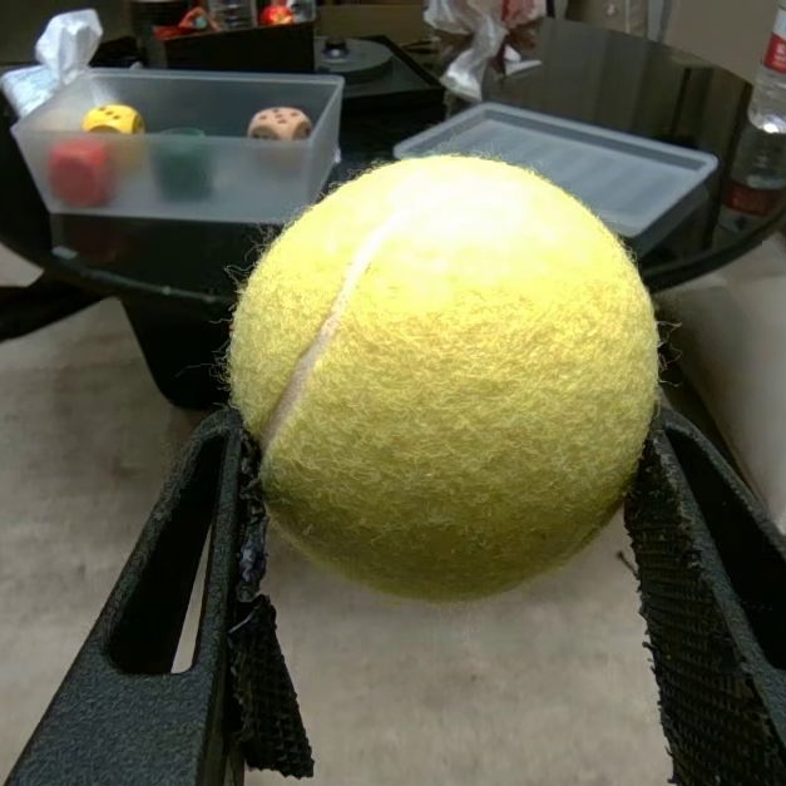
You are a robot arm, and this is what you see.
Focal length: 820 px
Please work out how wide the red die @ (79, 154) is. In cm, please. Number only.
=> 5.8
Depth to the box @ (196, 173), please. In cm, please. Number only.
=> 68.3
